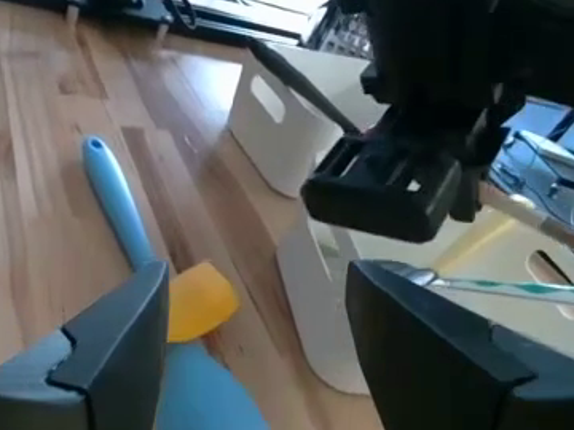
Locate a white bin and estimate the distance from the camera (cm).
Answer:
[311,279], 31.8 cm

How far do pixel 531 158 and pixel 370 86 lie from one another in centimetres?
355.7

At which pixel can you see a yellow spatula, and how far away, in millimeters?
(200,300), 288 millimeters

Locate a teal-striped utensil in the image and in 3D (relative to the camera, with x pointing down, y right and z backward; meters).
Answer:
[534,287], at (0.045, 0.154, -0.351)

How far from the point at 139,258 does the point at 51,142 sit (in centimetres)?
13.1

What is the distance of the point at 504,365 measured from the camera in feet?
0.223

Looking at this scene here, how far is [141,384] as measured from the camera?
0.259 feet

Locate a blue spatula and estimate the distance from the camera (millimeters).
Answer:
(125, 225), 318 millimeters

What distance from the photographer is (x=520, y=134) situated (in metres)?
3.637

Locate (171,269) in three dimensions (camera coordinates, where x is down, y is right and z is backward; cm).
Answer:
(3.4, -7.3, -32.1)

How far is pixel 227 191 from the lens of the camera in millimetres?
413

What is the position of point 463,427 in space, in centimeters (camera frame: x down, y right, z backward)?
(2.7, 2.2, -7.1)

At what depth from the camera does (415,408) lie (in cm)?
8.3

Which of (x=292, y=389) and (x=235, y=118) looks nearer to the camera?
(x=292, y=389)

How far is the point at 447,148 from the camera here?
8.48 inches

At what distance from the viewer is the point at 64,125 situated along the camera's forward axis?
1.262 ft

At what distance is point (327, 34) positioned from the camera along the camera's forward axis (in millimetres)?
600

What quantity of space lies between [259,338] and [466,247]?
163 millimetres

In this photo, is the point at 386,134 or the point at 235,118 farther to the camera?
the point at 235,118

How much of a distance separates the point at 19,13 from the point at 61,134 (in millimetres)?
220
